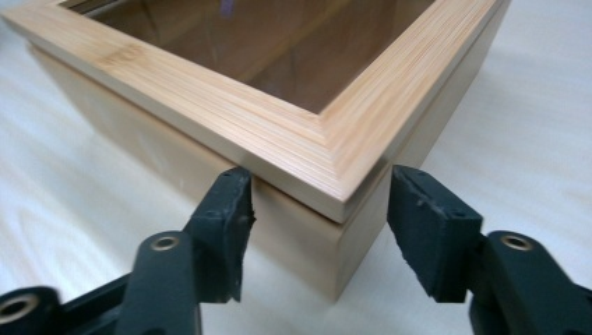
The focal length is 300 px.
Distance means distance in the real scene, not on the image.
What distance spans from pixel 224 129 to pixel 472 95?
21.5cm

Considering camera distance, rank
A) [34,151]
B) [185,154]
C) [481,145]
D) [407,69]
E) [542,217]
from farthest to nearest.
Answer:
1. [34,151]
2. [481,145]
3. [542,217]
4. [185,154]
5. [407,69]

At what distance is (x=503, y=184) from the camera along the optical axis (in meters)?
0.181

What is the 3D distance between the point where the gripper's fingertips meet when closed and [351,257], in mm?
29

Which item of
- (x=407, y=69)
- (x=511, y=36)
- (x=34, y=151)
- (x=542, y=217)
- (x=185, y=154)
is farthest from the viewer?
(x=511, y=36)

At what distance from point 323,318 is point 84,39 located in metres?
0.175

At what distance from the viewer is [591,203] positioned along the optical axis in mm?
170

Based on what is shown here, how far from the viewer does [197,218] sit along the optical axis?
6.9 cm

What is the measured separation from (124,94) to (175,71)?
0.030 m

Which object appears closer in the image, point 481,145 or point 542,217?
point 542,217

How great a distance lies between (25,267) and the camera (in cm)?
17.2

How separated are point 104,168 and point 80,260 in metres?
0.069

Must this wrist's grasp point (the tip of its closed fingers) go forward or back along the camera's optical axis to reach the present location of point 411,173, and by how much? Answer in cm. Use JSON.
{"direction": "back", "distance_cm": 2.3}

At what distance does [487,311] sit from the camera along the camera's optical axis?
0.065 m

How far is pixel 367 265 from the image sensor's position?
15.7cm

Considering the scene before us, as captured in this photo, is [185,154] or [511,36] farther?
[511,36]

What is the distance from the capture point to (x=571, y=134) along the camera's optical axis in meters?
0.200

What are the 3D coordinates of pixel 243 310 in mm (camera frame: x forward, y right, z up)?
(148, -25, -70)

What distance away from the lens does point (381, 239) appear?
0.165 m

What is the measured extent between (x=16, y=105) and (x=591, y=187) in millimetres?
436

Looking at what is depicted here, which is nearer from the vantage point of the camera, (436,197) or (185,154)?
(436,197)

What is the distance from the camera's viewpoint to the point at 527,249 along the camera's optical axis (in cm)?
6.3

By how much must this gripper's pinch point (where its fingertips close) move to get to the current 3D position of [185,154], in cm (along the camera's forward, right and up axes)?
(1.5, -5.5, 1.4)

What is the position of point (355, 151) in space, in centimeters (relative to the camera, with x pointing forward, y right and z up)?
(8.3, 1.7, 0.5)

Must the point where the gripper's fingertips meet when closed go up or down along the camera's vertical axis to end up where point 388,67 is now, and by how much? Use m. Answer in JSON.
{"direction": "up", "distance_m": 0.043}

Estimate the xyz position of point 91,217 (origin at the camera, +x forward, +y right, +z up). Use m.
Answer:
(0.189, -0.128, -0.031)
